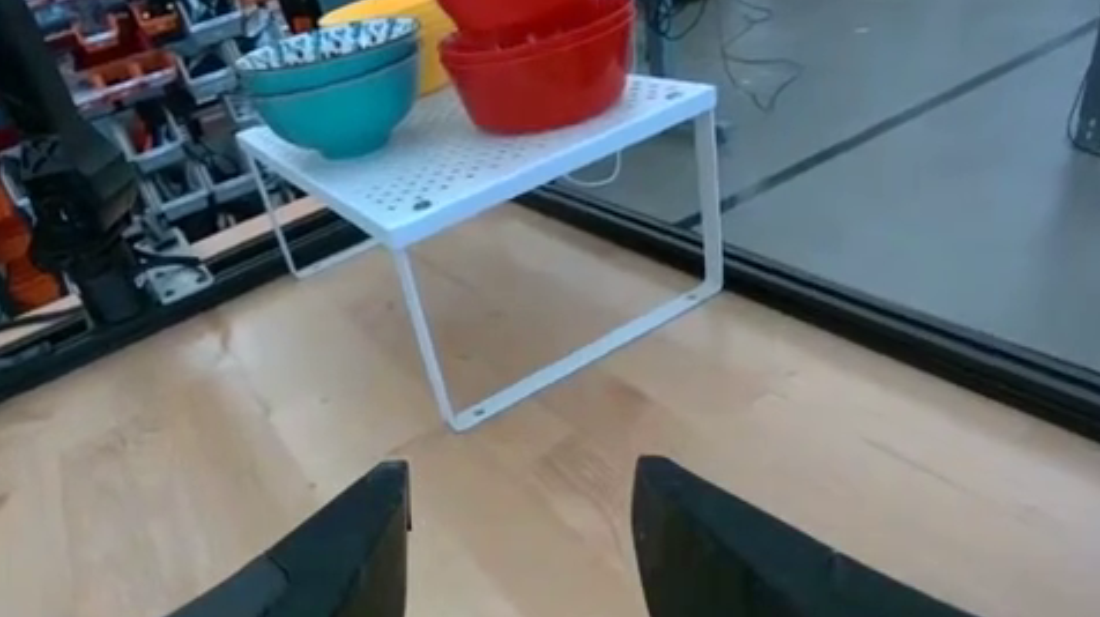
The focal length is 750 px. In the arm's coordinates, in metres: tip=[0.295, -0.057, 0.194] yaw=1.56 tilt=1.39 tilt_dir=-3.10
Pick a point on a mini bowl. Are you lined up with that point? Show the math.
Mini bowl: pixel (338, 121)
Where the gripper would land, going straight down: below the picture
Error right in the picture ≈ -0.083 m
Error up in the picture ≈ 0.377 m
Picture right, in the arm's axes = (cos(yaw), sin(yaw)) = (cos(1.56), sin(1.56)) = (0.011, 1.000)
Picture up, in the arm's axes = (-sin(yaw), cos(yaw)) = (-1.000, 0.011)
Move = error right × picture right + error up × picture up = -0.083 × (0.011, 1.000) + 0.377 × (-1.000, 0.011) = (-0.378, -0.079) m
Goal = tip + move = (0.295, -0.057) + (-0.378, -0.079) = (-0.083, -0.136) m
Length of the move = √((-0.378)² + (-0.079)²) = 0.386 m
Lined up (within 0.02 m)? 0.386 ≥ 0.02, so no
